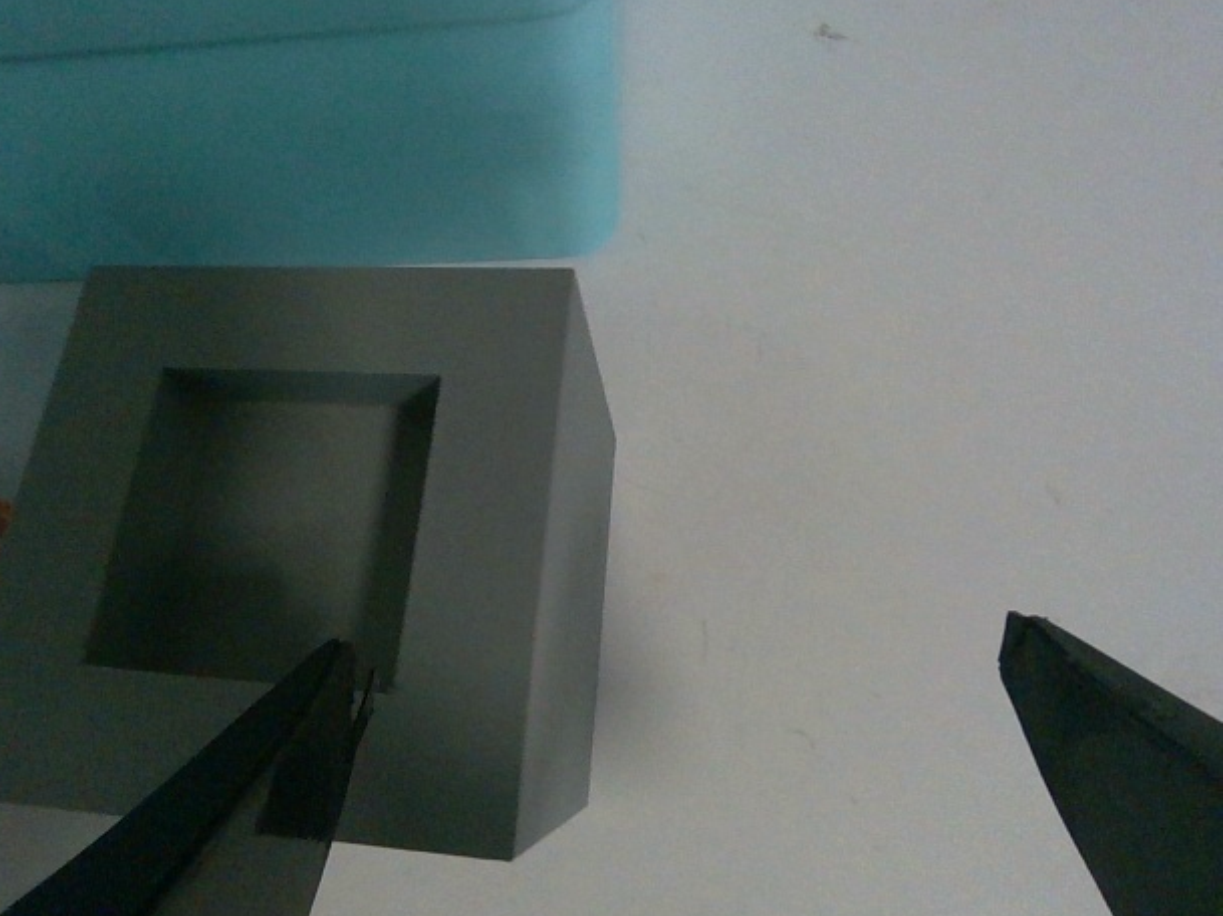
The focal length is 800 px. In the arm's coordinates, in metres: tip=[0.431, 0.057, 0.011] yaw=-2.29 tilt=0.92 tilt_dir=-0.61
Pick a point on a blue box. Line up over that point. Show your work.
Blue box: pixel (171, 157)
Going straight down, the gripper lands at: (665, 718)
Gap right in the picture ≈ -0.109 m
Gap up in the picture ≈ 0.116 m
Picture right, in the arm's axes = (cos(yaw), sin(yaw)) = (cos(-2.29), sin(-2.29)) = (-0.659, -0.752)
Picture up, in the arm's axes = (-sin(yaw), cos(yaw)) = (0.752, -0.659)
Move = gap right × picture right + gap up × picture up = -0.109 × (-0.659, -0.752) + 0.116 × (0.752, -0.659) = (0.159, 0.006) m
Goal = tip + move = (0.431, 0.057) + (0.159, 0.006) = (0.590, 0.063) m
Length of the move = √(0.159² + 0.006²) = 0.159 m
Lined up before moving (within 0.02 m)? 0.159 ≥ 0.02, so no
